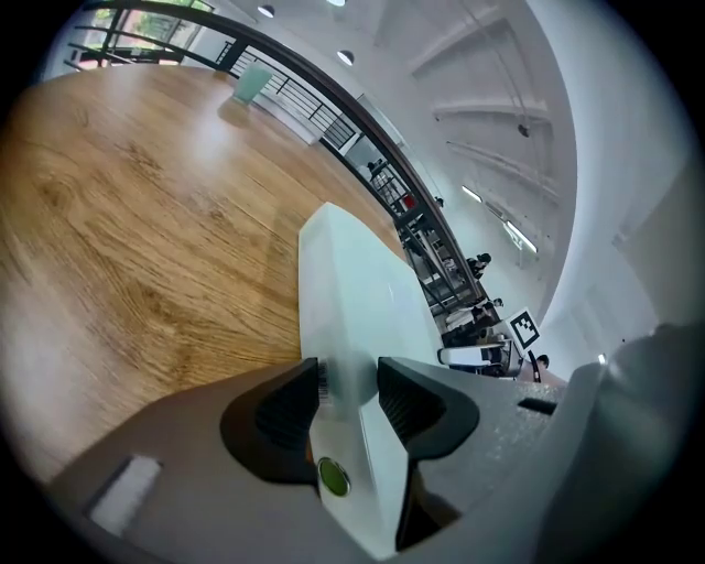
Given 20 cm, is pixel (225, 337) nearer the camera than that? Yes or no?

Yes

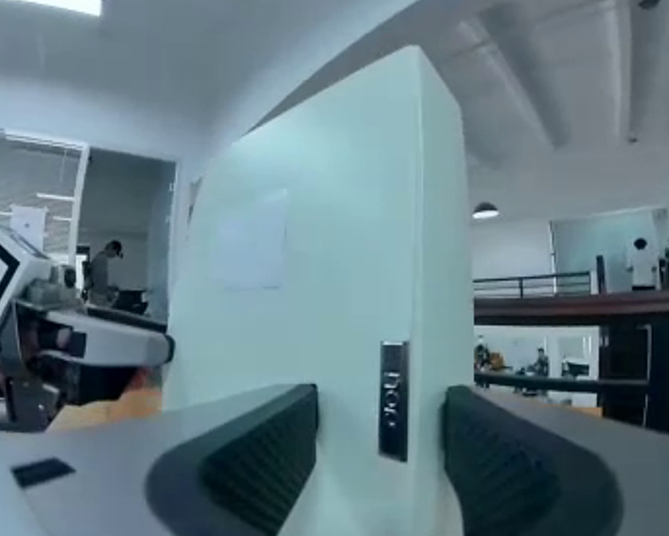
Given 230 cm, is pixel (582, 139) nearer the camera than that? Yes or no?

No

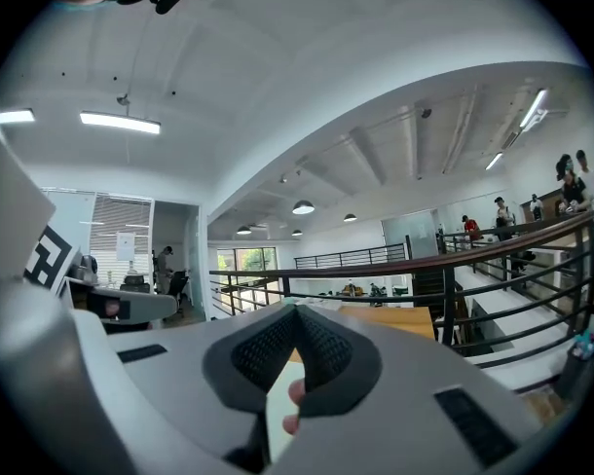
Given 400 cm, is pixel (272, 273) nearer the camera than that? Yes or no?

Yes

